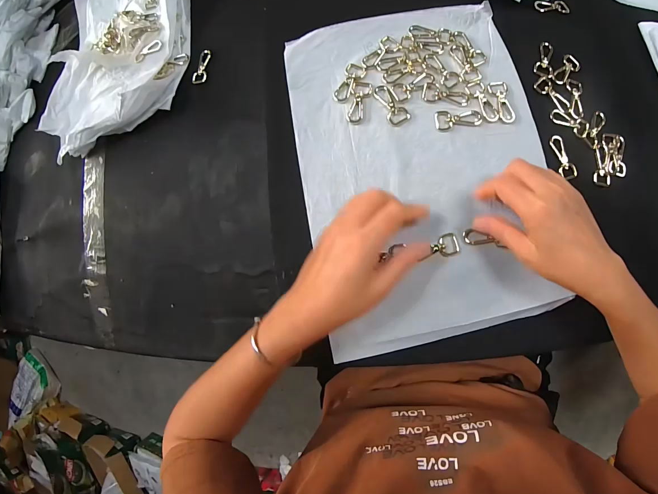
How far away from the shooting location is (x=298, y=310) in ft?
0.958

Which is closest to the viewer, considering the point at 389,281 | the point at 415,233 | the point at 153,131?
the point at 389,281

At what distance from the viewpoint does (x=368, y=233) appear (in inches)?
10.82

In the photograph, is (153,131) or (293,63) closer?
(293,63)

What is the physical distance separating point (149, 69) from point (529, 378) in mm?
652

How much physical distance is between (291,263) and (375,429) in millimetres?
188

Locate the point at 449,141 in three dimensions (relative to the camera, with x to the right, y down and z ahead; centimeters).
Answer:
(12.0, -10.7, 32.4)

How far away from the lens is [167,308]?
40.4 centimetres

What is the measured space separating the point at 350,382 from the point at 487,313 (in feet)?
0.696

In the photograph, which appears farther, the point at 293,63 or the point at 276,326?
the point at 293,63

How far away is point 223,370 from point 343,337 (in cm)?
12.6

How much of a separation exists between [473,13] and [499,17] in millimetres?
30

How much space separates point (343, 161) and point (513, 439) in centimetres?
31.0

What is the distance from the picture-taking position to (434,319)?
0.325 meters

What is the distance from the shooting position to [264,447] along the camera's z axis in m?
1.290

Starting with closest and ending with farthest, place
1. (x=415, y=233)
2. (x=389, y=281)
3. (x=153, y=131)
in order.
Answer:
1. (x=389, y=281)
2. (x=415, y=233)
3. (x=153, y=131)

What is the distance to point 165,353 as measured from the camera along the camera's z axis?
1.356ft

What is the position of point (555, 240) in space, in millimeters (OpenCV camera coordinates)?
(176, -6, 230)

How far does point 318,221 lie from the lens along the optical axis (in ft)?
1.162

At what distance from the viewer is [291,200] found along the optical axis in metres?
0.361

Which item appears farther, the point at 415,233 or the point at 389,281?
the point at 415,233

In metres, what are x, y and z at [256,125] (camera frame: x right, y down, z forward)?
(-0.084, -0.137, 0.373)

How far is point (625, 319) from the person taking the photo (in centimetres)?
22.2
